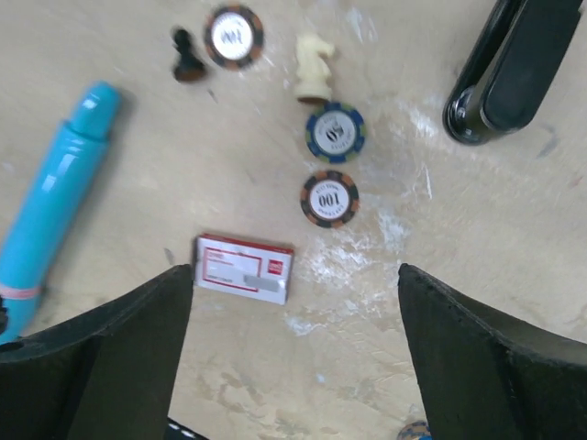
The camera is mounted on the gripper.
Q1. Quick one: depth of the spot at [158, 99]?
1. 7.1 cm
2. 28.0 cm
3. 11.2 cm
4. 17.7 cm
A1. 2

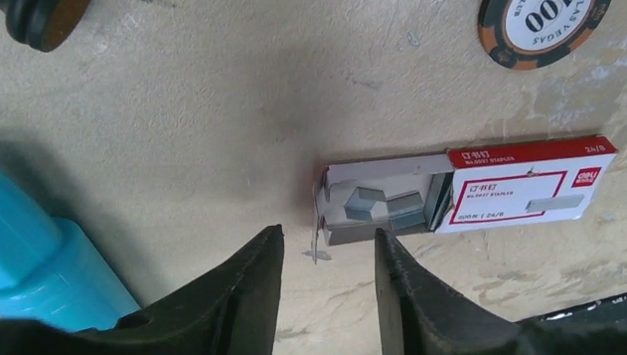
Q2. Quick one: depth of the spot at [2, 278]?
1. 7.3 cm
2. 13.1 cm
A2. 2

